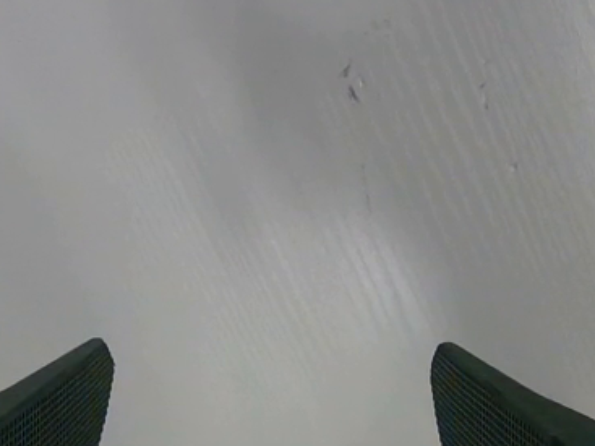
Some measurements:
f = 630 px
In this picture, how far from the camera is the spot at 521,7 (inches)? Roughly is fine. 8 in
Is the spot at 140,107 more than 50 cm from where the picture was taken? No
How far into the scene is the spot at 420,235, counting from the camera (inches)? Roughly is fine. 9 in
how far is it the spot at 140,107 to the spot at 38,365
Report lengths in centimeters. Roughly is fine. 13 cm
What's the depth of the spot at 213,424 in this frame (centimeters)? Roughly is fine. 28 cm
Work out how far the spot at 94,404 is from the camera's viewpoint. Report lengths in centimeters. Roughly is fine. 13 cm
